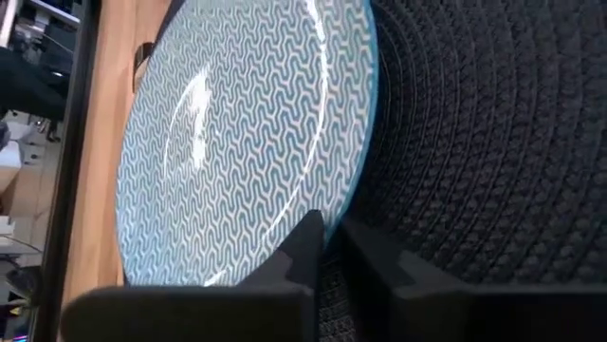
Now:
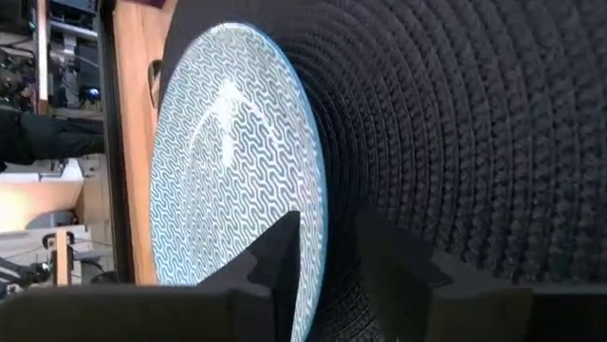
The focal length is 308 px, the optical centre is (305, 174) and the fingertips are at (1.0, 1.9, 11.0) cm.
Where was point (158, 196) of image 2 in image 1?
[124, 191]
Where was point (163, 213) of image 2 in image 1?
[130, 209]
